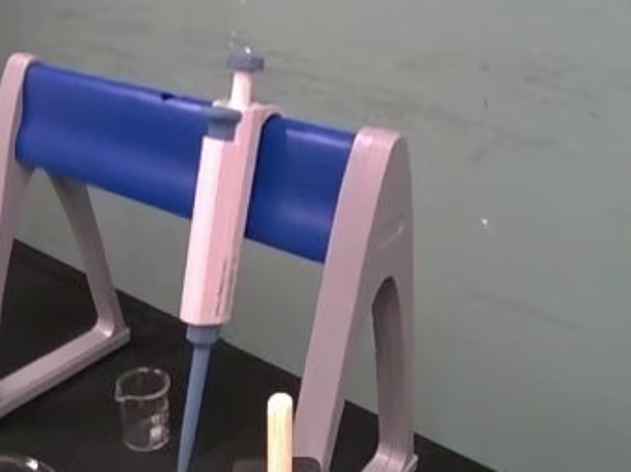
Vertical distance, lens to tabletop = 0.381 m
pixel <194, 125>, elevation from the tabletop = 0.256 m
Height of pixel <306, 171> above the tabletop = 0.246 m
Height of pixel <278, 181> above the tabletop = 0.237 m
